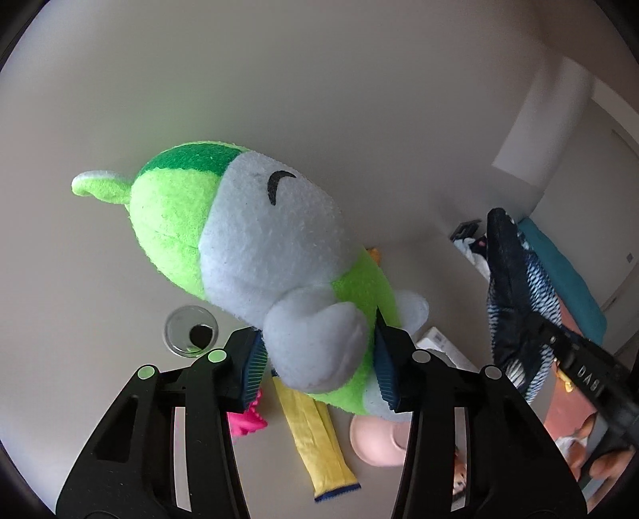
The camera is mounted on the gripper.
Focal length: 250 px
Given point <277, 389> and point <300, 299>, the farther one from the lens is point <277, 389>.
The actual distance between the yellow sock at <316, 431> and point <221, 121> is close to 278 mm.
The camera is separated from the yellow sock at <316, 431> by 184 mm.
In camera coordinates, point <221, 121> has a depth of 165 mm.
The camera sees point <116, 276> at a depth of 208 mm.
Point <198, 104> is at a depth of 144 mm.
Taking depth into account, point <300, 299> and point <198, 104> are 171 mm apart.
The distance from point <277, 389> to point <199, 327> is 102 mm.
